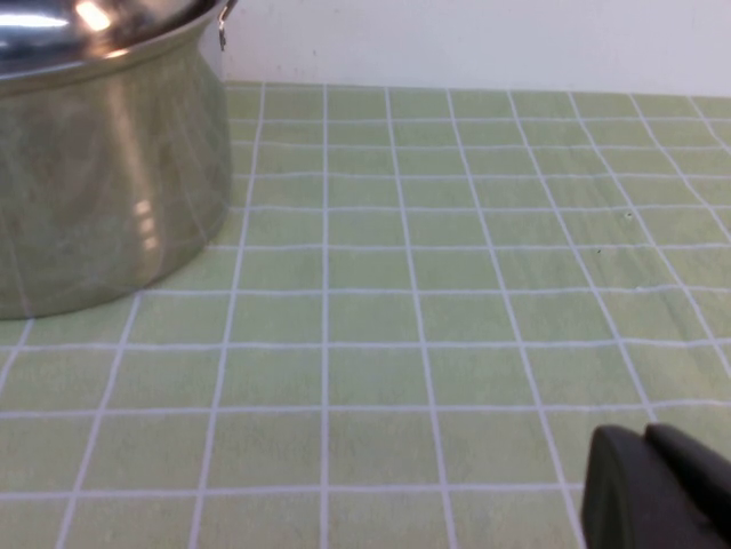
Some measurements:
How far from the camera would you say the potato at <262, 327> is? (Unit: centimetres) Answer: I can't see the potato here.
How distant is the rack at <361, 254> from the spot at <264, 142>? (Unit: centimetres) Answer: I can't spot any rack.
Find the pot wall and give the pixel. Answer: <104, 195>
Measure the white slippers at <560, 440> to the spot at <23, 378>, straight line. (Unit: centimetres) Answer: No white slippers in view, so I can't say.
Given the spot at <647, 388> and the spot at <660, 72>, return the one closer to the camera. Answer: The spot at <647, 388> is closest.
